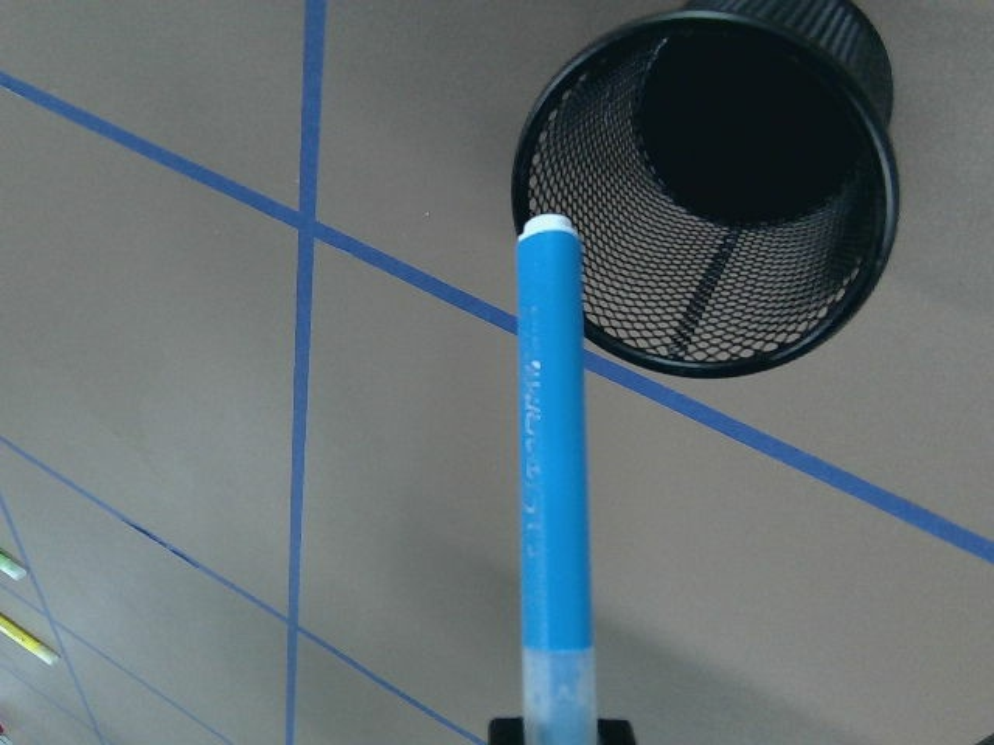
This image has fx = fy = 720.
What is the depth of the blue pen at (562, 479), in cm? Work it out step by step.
Physical size ≈ 1.4 cm
Edges: (521, 481), (586, 478)
Apparent size = √((586 − 521)² + (481 − 478)²) = 65 px
Depth = focal length × physical size ÷ apparent size = 720 × 1.4 ÷ 65 = 15.5 cm
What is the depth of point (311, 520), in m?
0.515
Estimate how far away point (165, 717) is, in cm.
97.1
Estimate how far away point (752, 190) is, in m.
0.256
